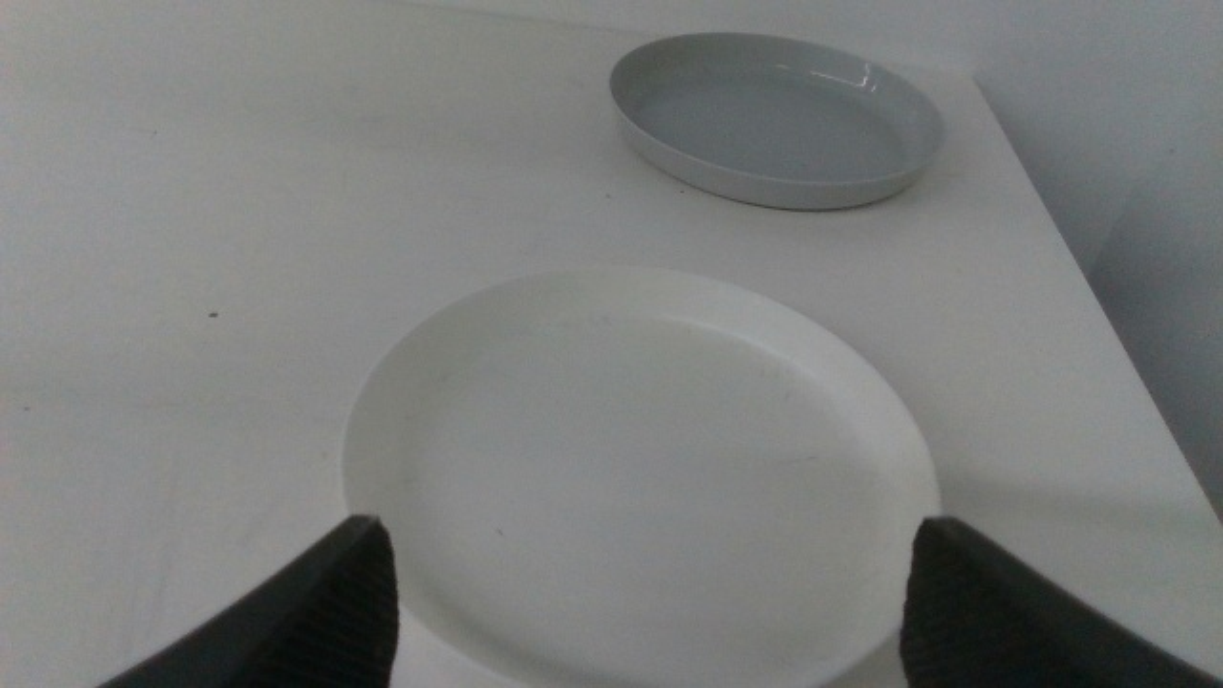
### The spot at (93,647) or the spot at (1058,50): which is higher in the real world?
spot at (1058,50)

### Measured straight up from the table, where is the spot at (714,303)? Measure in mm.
16

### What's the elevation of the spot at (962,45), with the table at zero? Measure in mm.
21

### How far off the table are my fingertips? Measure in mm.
117

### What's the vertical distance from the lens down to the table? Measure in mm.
217

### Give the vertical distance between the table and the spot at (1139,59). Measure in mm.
30

